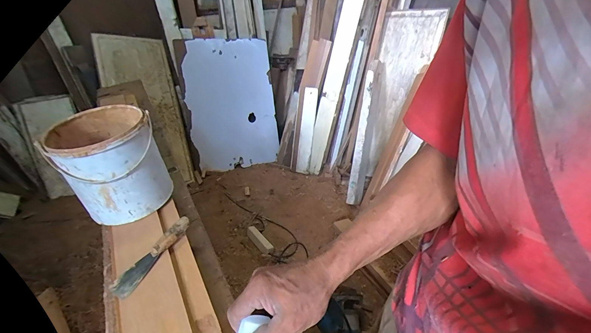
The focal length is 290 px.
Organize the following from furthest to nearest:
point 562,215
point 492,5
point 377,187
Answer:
point 377,187, point 492,5, point 562,215

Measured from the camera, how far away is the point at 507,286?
0.777 feet

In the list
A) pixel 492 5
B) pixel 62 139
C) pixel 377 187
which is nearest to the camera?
pixel 492 5

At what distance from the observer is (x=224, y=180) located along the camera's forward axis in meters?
2.007

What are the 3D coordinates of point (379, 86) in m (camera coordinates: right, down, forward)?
(0.538, -0.512, 1.829)

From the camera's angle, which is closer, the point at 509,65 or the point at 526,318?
the point at 509,65

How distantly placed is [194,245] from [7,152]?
1.767m

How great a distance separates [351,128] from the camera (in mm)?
2114

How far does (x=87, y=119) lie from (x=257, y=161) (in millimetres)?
1623

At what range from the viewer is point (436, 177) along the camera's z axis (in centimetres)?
35.9

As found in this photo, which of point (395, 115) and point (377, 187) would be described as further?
point (395, 115)

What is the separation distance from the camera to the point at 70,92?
1791mm

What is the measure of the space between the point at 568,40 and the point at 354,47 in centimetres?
177.2

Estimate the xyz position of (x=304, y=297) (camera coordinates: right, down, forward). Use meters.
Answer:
(0.010, 0.141, 0.309)

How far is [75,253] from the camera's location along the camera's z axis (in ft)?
4.267

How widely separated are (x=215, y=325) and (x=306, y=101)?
171.2 cm

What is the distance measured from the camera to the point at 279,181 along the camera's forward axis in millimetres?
2027

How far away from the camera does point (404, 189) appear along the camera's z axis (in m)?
0.359

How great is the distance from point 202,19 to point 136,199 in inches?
81.47

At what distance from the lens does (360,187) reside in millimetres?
1772

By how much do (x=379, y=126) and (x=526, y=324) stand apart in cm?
173.0

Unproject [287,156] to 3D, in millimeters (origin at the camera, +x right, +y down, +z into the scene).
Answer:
(-62, -76, 2187)

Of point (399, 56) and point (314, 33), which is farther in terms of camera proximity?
point (314, 33)
